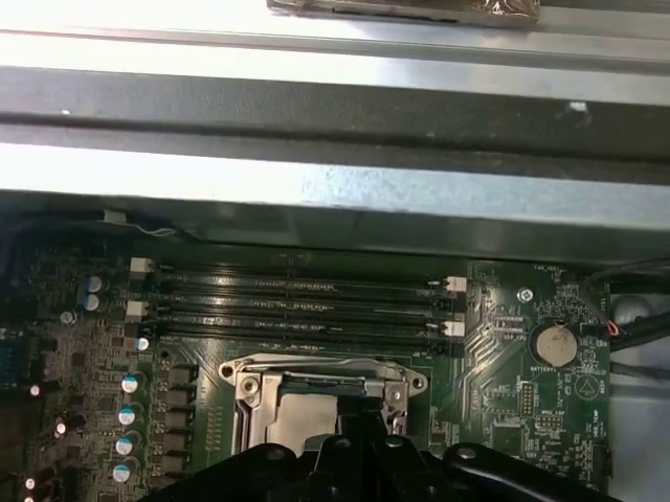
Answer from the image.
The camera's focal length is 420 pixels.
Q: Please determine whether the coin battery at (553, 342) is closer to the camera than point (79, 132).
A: No
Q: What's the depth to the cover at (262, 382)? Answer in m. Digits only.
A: 0.20
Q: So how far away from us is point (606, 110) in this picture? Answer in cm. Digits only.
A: 6
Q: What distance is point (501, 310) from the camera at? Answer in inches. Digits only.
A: 8
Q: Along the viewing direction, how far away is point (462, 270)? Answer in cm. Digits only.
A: 21
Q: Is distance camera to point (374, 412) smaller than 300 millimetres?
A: Yes
